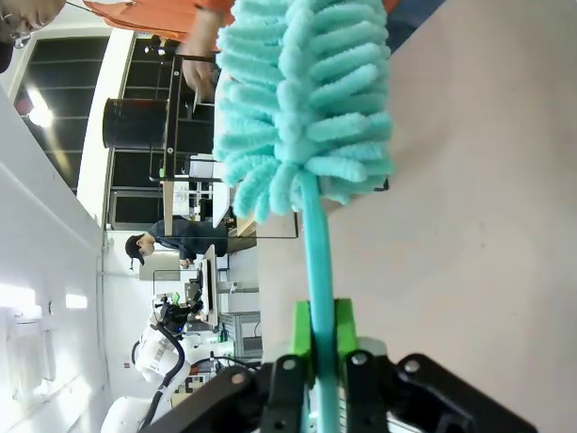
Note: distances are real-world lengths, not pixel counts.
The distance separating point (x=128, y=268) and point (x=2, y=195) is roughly 368 centimetres.
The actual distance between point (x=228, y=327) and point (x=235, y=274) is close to 142 centimetres.
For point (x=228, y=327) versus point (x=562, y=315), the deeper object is point (x=228, y=327).
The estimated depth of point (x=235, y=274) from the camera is 391 centimetres.
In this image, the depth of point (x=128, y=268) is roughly 545 centimetres.
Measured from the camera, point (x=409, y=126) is 48 centimetres away.
